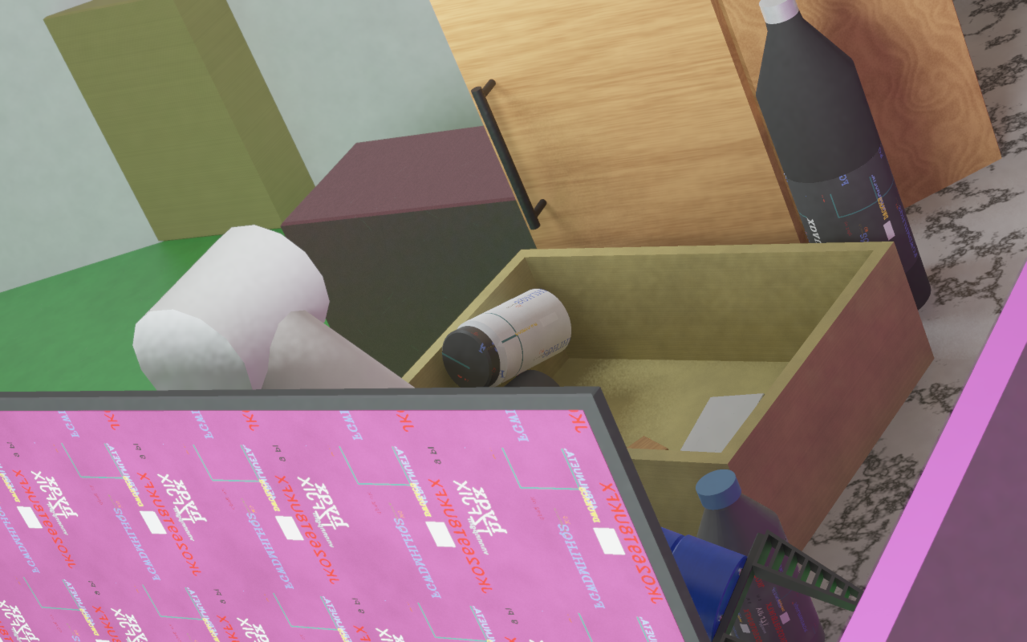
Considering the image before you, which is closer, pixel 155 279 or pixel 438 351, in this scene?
pixel 438 351

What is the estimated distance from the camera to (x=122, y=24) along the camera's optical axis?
192.66 inches

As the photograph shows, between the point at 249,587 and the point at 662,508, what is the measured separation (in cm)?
51.1

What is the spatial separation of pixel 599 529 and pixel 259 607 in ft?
0.935

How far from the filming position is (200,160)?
5033mm

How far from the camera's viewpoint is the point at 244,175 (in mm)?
5001

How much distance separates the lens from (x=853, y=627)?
92.5 centimetres

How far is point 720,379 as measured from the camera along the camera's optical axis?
203.9 centimetres

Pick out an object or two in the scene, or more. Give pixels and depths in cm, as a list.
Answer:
- jar (506, 340): 200.2 cm

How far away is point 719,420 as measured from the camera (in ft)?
6.090

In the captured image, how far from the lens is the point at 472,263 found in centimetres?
357.0

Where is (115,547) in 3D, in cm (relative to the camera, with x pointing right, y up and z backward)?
(-24.3, -13.8, -138.5)

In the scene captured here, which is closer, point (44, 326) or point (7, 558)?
point (7, 558)

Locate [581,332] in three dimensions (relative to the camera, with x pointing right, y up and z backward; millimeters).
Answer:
(64, -11, -2145)

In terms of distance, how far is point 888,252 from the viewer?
1.880 meters

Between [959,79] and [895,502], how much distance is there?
0.534 meters

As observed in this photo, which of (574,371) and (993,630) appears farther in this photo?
(574,371)

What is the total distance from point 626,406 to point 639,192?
24.8 centimetres
